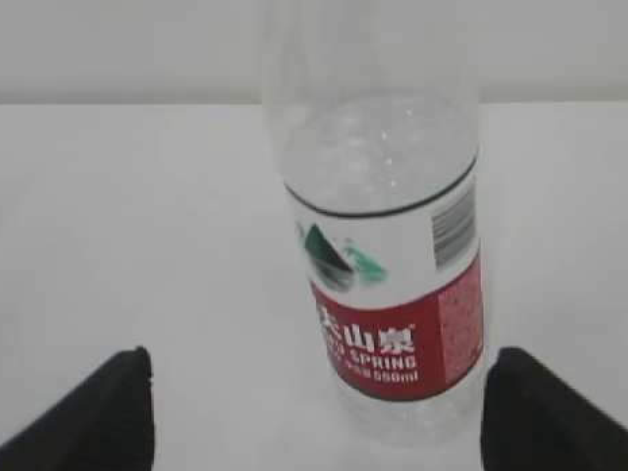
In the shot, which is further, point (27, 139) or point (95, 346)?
point (27, 139)

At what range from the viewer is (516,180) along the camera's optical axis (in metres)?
0.38

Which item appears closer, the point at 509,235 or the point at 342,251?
the point at 342,251

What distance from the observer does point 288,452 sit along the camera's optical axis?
0.27m

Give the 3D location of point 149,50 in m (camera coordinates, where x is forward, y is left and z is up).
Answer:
(0.505, 0.125, 0.140)

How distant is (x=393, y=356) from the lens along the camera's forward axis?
0.23 m

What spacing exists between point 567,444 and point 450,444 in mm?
188

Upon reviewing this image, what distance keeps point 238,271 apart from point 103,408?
266mm

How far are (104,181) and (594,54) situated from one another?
329 millimetres

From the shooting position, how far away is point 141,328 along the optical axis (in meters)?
0.34

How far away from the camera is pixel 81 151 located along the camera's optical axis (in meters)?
0.48

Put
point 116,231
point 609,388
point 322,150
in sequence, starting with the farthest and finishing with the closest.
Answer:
point 116,231, point 609,388, point 322,150

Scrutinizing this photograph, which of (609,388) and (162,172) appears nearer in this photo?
(609,388)

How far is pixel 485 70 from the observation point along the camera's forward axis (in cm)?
44.5

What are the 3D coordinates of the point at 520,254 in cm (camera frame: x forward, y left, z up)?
(33.3, -10.4, -1.0)

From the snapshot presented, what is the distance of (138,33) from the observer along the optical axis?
0.50 metres

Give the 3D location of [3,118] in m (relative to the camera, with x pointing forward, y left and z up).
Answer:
(0.547, 0.253, 0.096)

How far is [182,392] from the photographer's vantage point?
30.7 centimetres

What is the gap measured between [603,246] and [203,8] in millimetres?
309

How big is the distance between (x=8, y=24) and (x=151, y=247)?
26.0 cm

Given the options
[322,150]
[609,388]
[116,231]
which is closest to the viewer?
[322,150]

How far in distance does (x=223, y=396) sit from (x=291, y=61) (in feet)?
0.88

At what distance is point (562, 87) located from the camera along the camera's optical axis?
0.44 metres
